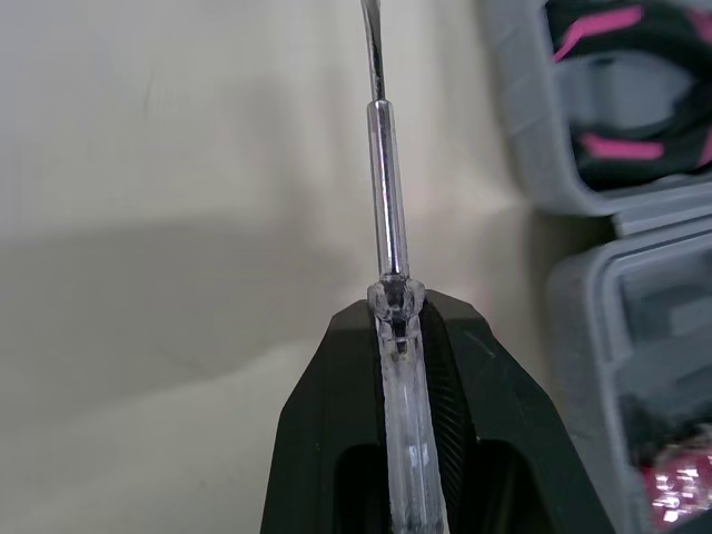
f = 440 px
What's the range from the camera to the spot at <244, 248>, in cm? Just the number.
11.3
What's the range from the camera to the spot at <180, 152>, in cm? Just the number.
10.8
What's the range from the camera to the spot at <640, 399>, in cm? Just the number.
13.2
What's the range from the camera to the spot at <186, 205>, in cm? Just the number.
10.9
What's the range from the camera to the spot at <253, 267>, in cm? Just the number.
11.3
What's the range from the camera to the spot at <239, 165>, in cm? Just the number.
11.3
